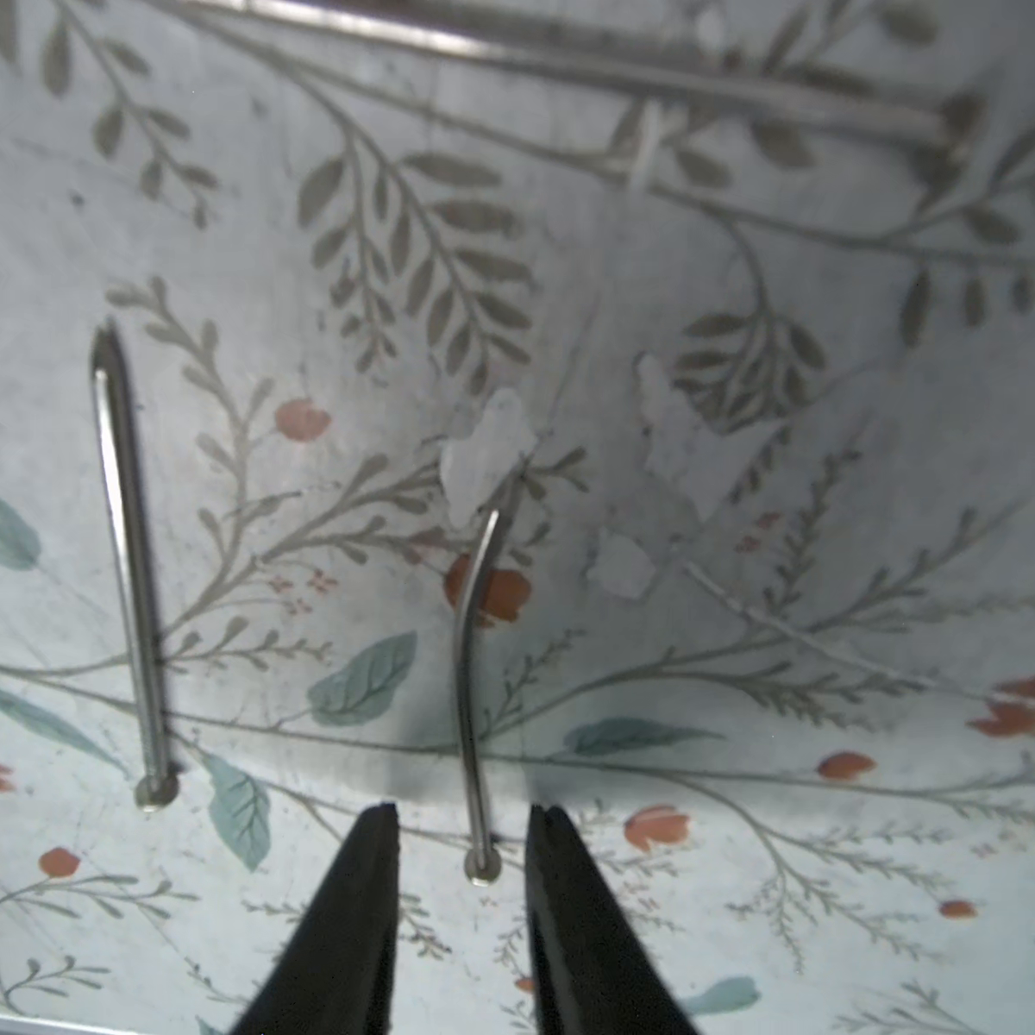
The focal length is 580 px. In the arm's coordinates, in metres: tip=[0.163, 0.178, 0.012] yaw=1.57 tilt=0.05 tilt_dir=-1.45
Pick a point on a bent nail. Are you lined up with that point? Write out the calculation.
Bent nail: at (466, 682)
Where the gripper would land: (475, 792)
Gap right in the picture ≈ -0.002 m
Gap up in the picture ≈ 0.024 m
Picture right, in the arm's axes = (cos(yaw), sin(yaw)) = (cos(1.57), sin(1.57)) = (0.001, 1.000)
Picture up, in the arm's axes = (-sin(yaw), cos(yaw)) = (-1.000, 0.001)
Move = gap right · picture right + gap up · picture up = -0.002 · (0.001, 1.000) + 0.024 · (-1.000, 0.001) = (-0.024, -0.002) m
Target = tip + move = (0.163, 0.178) + (-0.024, -0.002) = (0.139, 0.176) m
Length of the move = √((-0.024)² + (-0.002)²) = 0.024 m
Lined up (within 0.02 m)? 0.024 ≥ 0.02, so no
